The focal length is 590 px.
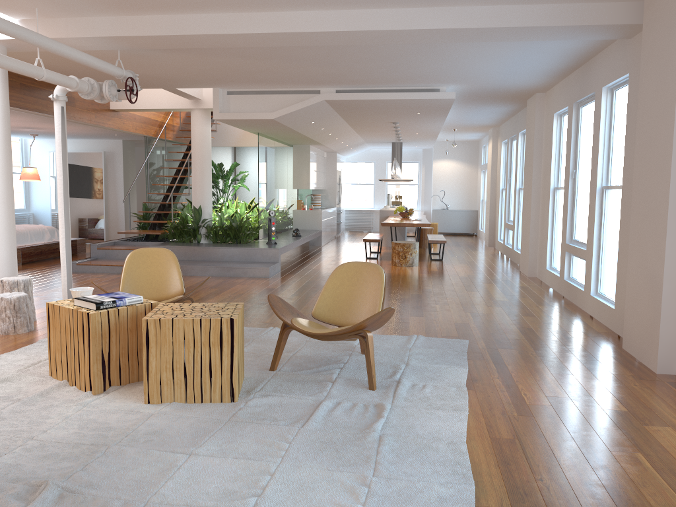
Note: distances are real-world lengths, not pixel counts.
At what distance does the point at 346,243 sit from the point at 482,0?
9.61 m

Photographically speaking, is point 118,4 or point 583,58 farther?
point 583,58

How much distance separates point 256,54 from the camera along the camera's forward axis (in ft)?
20.5

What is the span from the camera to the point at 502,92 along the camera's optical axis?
8.52 meters

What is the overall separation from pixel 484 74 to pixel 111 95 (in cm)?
435

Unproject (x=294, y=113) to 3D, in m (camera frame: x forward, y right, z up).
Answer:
(8.40, -0.63, 2.01)

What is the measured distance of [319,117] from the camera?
373 inches

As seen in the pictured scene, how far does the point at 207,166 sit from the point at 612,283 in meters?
6.53

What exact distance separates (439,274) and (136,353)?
231 inches

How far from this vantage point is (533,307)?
6.51m

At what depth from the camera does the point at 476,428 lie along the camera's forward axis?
3177mm

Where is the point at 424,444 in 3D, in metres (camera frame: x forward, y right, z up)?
(2.95, 0.44, -0.96)

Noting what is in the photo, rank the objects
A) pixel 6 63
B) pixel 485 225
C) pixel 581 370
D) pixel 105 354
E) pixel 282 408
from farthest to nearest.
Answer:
pixel 485 225, pixel 6 63, pixel 581 370, pixel 105 354, pixel 282 408

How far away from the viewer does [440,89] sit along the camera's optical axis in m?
8.09

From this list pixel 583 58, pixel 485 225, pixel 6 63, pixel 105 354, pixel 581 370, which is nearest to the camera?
pixel 105 354

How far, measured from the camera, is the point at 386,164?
18044 millimetres

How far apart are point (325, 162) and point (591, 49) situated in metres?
10.0

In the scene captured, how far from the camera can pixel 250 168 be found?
14.0 meters

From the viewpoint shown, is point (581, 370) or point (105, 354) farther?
point (581, 370)

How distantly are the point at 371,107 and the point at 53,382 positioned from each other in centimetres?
635

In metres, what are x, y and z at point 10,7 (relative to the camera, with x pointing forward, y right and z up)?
(5.00, -2.79, 2.10)

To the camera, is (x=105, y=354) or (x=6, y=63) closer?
(x=105, y=354)

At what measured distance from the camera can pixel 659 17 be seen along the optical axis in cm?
425
